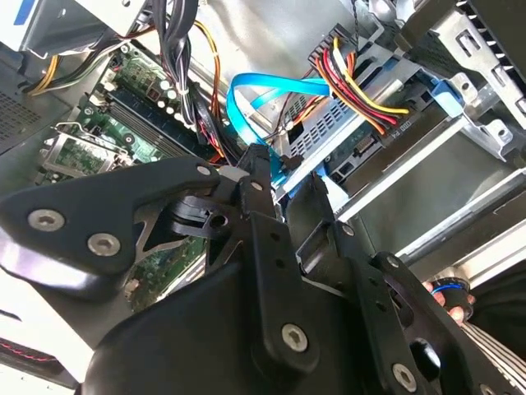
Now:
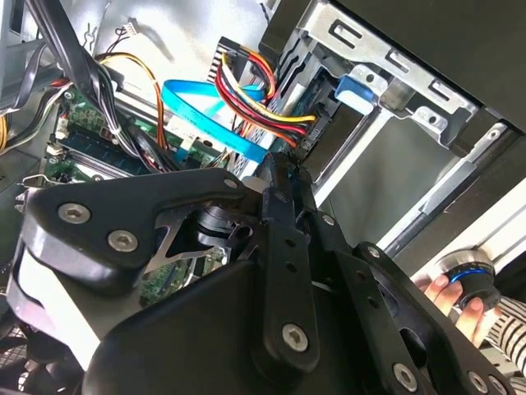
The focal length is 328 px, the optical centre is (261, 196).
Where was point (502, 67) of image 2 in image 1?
out of view
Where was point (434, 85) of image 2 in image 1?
[520, 101]
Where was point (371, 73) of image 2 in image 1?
[467, 82]
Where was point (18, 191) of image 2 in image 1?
[47, 135]
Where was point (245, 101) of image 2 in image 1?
[348, 84]
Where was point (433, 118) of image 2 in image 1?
[502, 131]
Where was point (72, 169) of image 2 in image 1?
[105, 123]
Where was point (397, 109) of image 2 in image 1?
[472, 119]
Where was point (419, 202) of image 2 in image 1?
[471, 202]
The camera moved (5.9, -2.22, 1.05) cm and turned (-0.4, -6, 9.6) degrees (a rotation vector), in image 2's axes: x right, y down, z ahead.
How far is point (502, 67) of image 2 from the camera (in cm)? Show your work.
Same point in image 1: out of view, so can't triangulate
Depth: about 11.8 cm
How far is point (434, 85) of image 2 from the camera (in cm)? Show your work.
Same point in image 1: (520, 101)
Lens distortion: small
Corrected for the turn = (520, 101) rotated by (0.4, 6, -9.6) degrees = (559, 41)
Shift in x = 559 - 434 = 125 px
Pixels from centre = 559 - 261 = 298 px
Depth = (focal length * move right - pixels from centre * move ahead) / shift = (328 * 5.9 - 298 * 1.05) / 125 = (1935.2 - 312.9) / 125 = 1622.3 / 125 = 13.0 cm
